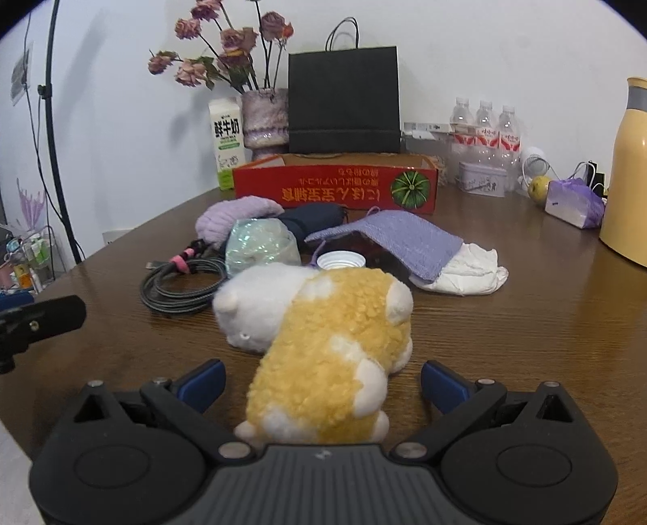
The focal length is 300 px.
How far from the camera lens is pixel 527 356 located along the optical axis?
0.545 feet

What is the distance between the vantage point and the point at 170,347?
193 mm

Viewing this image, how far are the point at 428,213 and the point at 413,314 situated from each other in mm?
263

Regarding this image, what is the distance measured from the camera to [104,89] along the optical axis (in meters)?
0.725

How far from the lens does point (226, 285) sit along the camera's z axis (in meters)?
0.172

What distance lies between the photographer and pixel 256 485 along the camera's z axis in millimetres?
45

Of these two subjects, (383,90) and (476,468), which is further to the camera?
(383,90)

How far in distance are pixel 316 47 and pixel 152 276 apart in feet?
2.351

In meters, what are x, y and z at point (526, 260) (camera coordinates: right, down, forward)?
(0.234, -0.036, 0.290)

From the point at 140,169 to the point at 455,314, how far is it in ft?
3.676

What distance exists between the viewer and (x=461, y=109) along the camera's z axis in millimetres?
575

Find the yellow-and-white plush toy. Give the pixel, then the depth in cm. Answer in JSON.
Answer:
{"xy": [324, 364], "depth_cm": 10.6}

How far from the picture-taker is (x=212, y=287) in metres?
0.233

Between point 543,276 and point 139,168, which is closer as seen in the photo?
point 543,276

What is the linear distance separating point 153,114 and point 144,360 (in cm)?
98.0

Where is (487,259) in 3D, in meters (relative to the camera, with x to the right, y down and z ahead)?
(0.160, -0.031, 0.262)

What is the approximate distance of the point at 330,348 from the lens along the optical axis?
111mm

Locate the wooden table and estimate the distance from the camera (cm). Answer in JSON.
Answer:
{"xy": [526, 343], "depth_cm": 17.7}

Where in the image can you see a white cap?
[341, 259]
